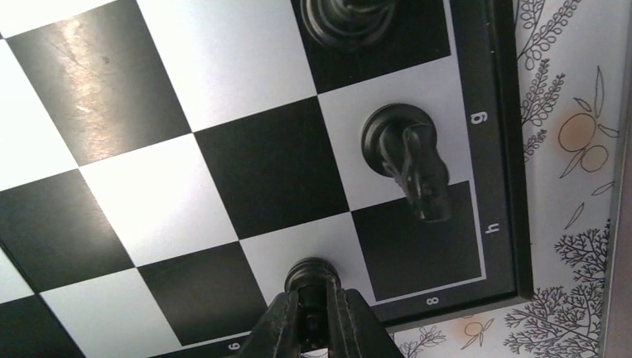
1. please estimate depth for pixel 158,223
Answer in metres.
Maybe 0.095 m.
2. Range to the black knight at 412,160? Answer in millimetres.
The camera is 64 mm from the black knight at 412,160.
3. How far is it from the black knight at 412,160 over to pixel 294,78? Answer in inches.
I'd say 1.4 in.
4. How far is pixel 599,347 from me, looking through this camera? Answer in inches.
Approximately 5.4 in.
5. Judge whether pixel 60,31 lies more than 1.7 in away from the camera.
Yes
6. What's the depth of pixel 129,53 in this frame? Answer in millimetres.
The camera is 80 mm from pixel 129,53.
